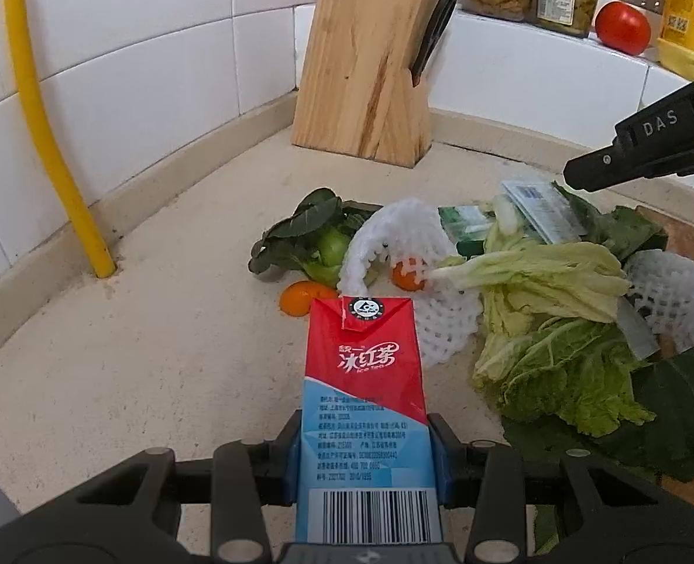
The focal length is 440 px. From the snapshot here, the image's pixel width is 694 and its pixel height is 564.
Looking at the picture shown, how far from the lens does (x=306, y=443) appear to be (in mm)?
109

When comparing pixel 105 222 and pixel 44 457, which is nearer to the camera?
pixel 44 457

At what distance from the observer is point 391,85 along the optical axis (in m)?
0.419

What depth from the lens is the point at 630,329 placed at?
0.221 m

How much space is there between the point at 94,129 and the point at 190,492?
35.6 centimetres

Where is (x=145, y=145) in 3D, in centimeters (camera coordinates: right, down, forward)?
(-19.9, -13.8, 38.5)

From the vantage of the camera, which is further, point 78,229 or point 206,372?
point 78,229

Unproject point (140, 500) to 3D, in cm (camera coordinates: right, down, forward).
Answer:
(-3.8, 3.9, 6.5)

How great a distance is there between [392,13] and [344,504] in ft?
1.382

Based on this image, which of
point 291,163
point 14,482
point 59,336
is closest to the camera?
point 14,482

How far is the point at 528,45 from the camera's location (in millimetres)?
421

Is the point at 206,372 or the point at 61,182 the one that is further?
the point at 61,182

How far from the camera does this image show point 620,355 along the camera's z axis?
22.3 centimetres

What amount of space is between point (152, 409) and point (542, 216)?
27.8 centimetres

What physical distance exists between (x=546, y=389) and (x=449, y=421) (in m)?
0.056

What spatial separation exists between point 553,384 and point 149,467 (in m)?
0.202

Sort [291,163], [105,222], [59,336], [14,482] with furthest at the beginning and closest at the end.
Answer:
[291,163] → [105,222] → [59,336] → [14,482]

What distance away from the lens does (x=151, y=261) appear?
0.344m

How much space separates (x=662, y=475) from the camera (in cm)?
17.0

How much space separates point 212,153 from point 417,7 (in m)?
0.268

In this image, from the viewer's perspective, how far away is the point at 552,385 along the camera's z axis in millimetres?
210

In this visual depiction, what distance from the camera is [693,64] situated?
32.1 cm

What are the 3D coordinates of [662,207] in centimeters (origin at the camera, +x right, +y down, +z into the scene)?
(38.2, -10.0, 42.6)
